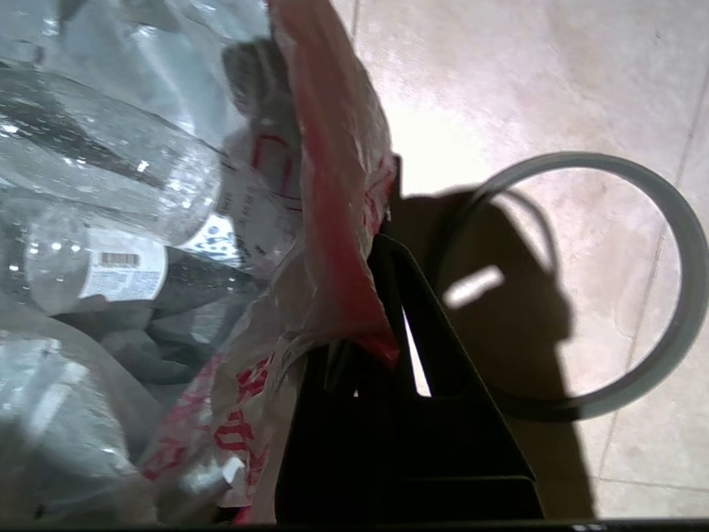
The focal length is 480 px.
Depth estimate for pixel (650, 137), please. (in mm) Just the number.
431

Pixel (661, 97) is less than 1000 mm from camera, true?
Yes.

Pixel (513, 376) closer than 670 mm to the lens?
Yes.

How far from the camera would you say pixel (678, 493) is (mm)? Just the number.
519

Length of the straight line joining pixel (678, 493) and pixel (669, 446) (mm)? Just the number.
60

Find the distance between pixel (637, 251) and the camera. (in mm) Just the number.
457

